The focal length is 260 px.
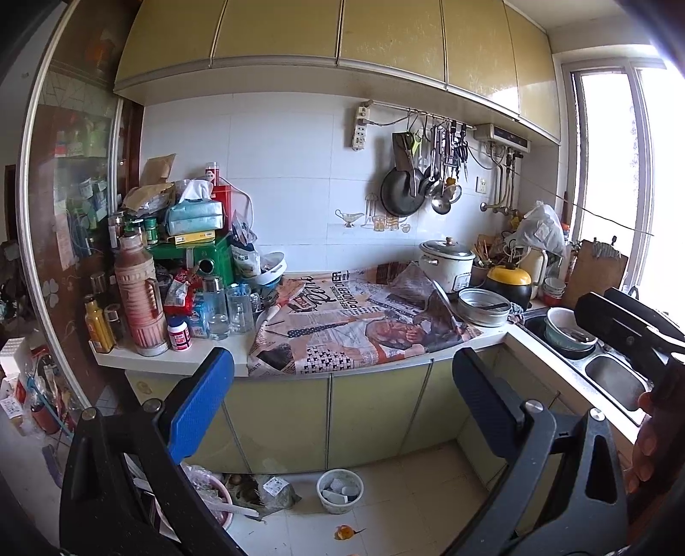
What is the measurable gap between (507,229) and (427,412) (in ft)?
3.654

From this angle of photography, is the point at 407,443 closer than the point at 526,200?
Yes

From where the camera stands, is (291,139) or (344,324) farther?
(291,139)

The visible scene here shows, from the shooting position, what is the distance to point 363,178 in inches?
42.41

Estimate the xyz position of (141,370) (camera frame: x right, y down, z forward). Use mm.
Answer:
(-586, 273, 559)

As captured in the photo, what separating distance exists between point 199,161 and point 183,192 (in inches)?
9.98

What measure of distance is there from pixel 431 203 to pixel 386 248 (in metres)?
0.298

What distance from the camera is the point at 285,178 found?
100.6 cm

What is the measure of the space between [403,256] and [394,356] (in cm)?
65.4

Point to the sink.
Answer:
[612,377]

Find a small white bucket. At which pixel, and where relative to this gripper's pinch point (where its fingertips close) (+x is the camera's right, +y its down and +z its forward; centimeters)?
(341, 490), offset (-1.1, 85.7, 69.5)

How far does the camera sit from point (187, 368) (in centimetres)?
59.1

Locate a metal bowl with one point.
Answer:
(484, 306)

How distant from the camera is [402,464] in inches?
40.51

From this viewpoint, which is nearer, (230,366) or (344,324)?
(230,366)

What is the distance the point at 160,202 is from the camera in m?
0.737

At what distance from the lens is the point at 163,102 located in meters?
0.739

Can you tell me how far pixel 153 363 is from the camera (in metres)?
0.562

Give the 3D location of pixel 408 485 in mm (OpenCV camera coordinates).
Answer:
(301, 975, 910)

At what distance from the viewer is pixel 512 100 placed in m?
0.757

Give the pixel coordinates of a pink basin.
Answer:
[214, 501]

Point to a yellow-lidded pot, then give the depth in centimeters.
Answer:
[510,280], 96.0 centimeters

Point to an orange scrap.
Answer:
(343, 533)
